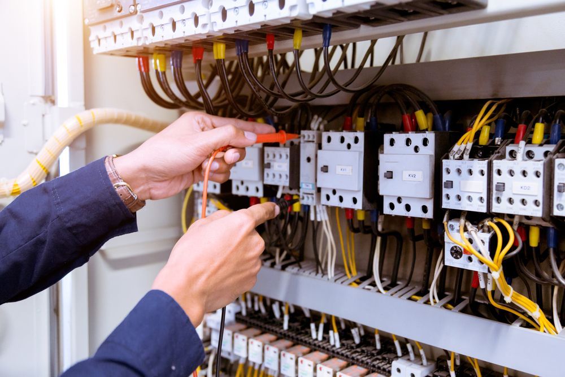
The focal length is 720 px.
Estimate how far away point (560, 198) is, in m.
0.688
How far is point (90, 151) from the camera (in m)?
1.008
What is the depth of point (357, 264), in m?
0.979
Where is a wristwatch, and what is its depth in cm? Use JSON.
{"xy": [122, 186], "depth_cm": 81.4}
